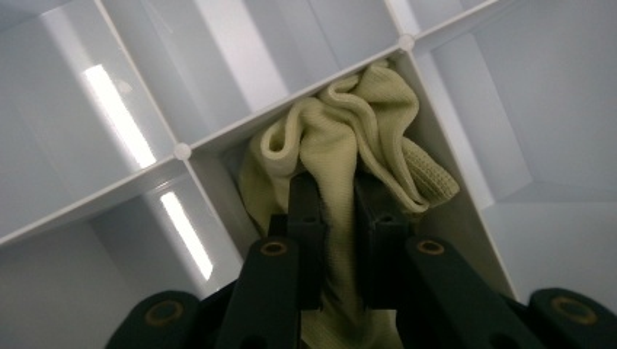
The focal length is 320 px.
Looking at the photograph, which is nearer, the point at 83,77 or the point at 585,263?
the point at 585,263

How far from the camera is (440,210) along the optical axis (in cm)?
8.4

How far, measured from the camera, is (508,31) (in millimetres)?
115

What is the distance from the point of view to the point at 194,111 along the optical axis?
0.121m

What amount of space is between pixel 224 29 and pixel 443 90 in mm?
91

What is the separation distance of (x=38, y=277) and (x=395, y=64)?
112 millimetres

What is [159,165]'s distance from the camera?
0.233 ft

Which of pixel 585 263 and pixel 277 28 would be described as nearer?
pixel 585 263

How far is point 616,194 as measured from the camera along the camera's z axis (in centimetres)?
10.6

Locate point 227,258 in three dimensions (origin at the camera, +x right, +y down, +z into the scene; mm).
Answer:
(-32, 34, 127)

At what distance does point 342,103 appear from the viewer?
0.226 ft

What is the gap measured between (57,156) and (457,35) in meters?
0.158

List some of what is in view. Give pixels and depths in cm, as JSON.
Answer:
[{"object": "white dividers", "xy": [182, 151], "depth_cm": 7.2}, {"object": "pale yellow-green cloth", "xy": [349, 138], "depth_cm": 7.3}]

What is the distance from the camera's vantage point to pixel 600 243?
0.302ft

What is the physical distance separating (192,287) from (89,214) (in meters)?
0.048

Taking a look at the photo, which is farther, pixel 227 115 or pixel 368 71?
pixel 227 115

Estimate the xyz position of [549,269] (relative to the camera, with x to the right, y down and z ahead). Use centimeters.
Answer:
(7.3, 2.9, 9.5)

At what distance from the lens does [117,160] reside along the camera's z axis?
11.9 centimetres
